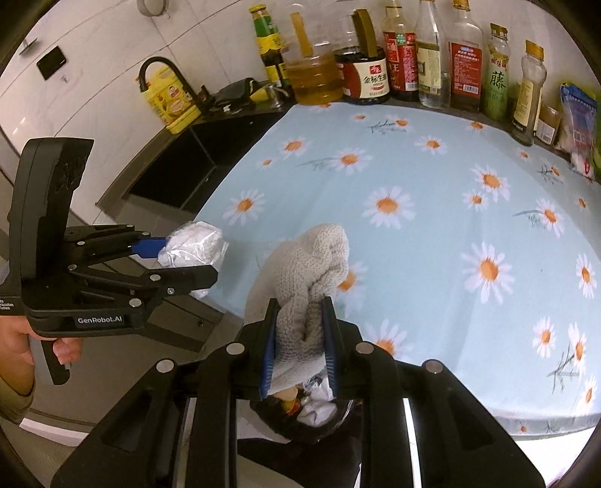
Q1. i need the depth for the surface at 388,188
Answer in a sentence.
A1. Its depth is about 254 millimetres.

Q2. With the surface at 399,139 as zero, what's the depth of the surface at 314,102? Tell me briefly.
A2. 124 millimetres more distance.

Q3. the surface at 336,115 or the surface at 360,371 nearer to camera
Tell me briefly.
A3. Should be the surface at 360,371.

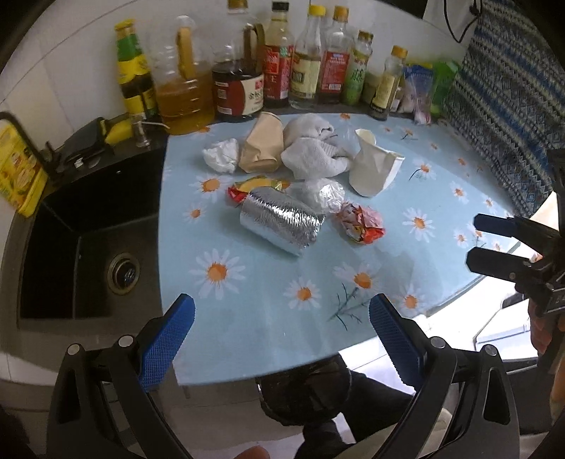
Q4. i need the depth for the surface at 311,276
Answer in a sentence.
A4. Its depth is about 252 millimetres.

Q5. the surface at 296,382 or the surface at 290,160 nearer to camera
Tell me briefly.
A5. Should be the surface at 290,160.

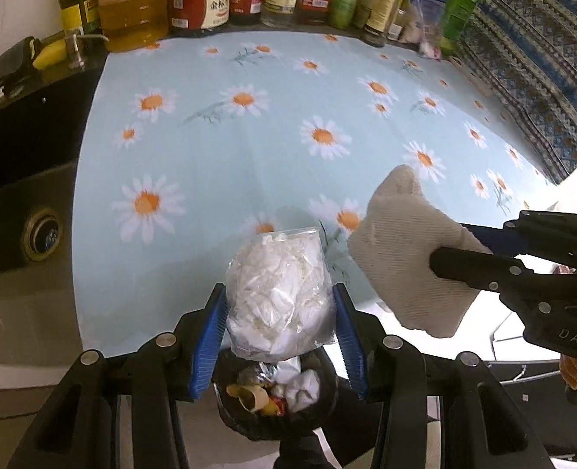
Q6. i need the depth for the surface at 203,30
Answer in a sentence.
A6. Its depth is about 309 millimetres.

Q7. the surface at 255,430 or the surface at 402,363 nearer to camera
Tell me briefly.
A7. Should be the surface at 402,363.

